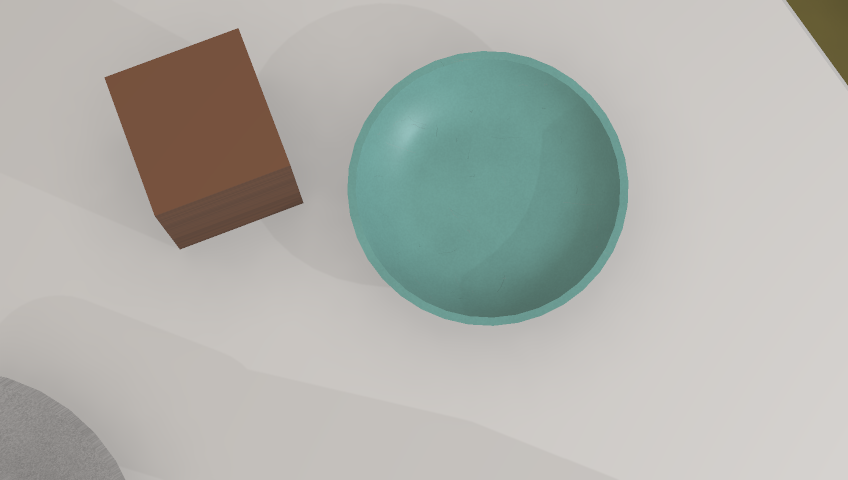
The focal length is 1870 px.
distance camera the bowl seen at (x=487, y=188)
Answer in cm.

Approx. 69.0 centimetres

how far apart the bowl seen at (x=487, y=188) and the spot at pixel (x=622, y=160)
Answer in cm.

Approx. 5.1 centimetres

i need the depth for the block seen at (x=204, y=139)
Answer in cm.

Approx. 63.4 centimetres

